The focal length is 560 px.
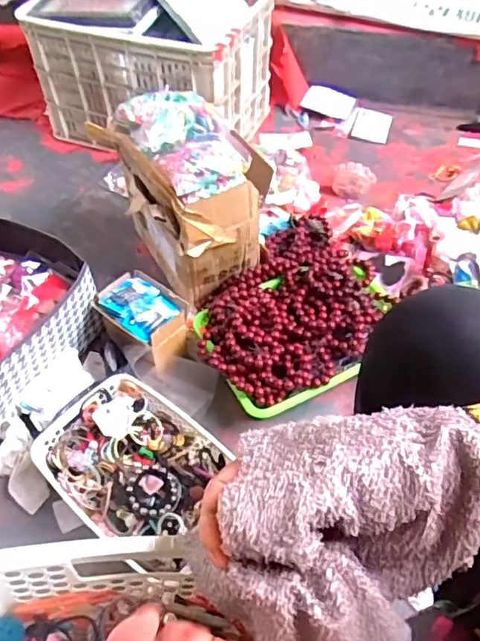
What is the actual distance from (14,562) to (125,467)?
51.9cm

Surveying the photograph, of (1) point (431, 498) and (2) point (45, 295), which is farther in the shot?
(2) point (45, 295)

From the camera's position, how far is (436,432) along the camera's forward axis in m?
0.262

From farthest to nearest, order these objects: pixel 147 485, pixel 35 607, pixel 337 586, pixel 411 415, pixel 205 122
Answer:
pixel 205 122 → pixel 147 485 → pixel 35 607 → pixel 411 415 → pixel 337 586

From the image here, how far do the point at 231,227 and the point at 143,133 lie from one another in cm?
21.2

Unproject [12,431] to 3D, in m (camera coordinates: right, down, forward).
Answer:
(-0.358, 0.175, 0.855)

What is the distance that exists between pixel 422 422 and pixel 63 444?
0.658m

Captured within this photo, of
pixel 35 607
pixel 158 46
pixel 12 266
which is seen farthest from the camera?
pixel 158 46

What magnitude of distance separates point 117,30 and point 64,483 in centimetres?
95.9

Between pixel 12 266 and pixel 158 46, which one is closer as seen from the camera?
pixel 12 266

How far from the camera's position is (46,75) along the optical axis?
1.373 meters

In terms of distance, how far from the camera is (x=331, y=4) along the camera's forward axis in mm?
1535

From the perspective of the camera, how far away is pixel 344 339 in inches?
35.65

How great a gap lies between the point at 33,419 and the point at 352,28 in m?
1.256

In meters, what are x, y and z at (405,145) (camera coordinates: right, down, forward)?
(0.418, -0.442, 1.447)

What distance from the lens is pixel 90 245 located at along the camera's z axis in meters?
1.239

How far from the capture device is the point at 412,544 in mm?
258

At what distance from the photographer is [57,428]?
2.671 ft

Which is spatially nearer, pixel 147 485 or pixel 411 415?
pixel 411 415

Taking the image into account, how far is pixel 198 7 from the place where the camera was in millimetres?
1355

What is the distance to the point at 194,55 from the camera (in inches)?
45.76

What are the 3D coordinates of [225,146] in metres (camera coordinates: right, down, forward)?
(-0.025, -0.284, 0.921)

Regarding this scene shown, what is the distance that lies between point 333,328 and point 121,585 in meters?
0.640
